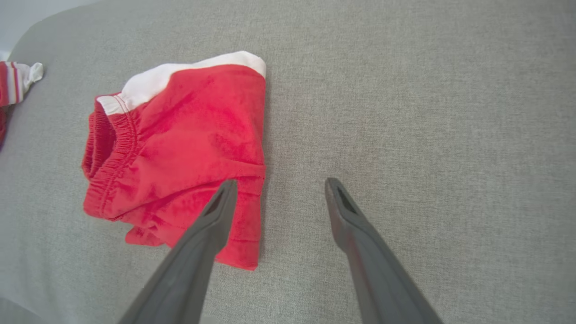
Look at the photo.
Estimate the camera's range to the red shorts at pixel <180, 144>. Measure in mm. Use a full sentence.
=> The range from the camera to the red shorts at pixel <180, 144> is 163 millimetres.
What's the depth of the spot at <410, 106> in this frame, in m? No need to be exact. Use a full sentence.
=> The camera sees the spot at <410, 106> at a depth of 0.17 metres.
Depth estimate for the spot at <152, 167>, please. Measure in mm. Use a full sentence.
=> The camera is separated from the spot at <152, 167> by 165 millimetres.
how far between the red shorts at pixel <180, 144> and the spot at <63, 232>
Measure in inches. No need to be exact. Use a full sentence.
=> Measured in 3D, the distance from the red shorts at pixel <180, 144> to the spot at <63, 232> is 9 inches.
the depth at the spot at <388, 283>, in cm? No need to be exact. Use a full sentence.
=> The spot at <388, 283> lies at roughly 6 centimetres from the camera.
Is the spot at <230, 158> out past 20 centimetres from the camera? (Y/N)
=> N.
